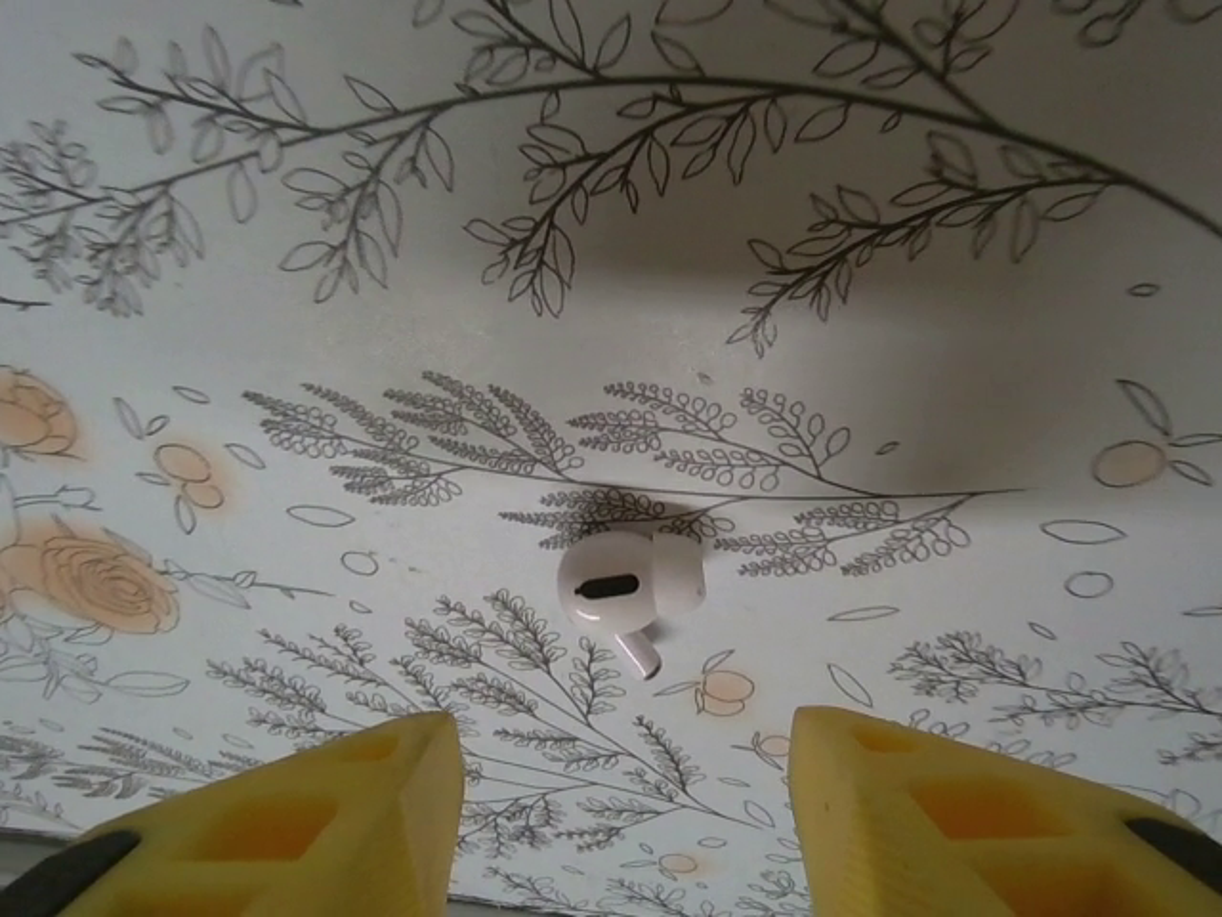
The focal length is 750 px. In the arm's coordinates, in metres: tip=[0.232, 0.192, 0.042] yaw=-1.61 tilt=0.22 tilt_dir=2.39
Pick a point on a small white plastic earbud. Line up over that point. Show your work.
Small white plastic earbud: pixel (621, 581)
Where the gripper would land: (642, 627)
Error right in the picture ≈ -0.003 m
Error up in the picture ≈ 0.007 m
Picture right, in the arm's axes = (cos(yaw), sin(yaw)) = (cos(-1.61), sin(-1.61)) = (-0.039, -0.999)
Picture up, in the arm's axes = (-sin(yaw), cos(yaw)) = (0.999, -0.039)
Move = error right × picture right + error up × picture up = -0.003 × (-0.039, -0.999) + 0.007 × (0.999, -0.039) = (0.007, 0.003) m
Goal = tip + move = (0.232, 0.192) + (0.007, 0.003) = (0.239, 0.195) m
Distance to move = √(0.007² + 0.003²) = 0.008 m
Lined up before moving (within 0.02 m)? 0.008 < 0.02, so yes
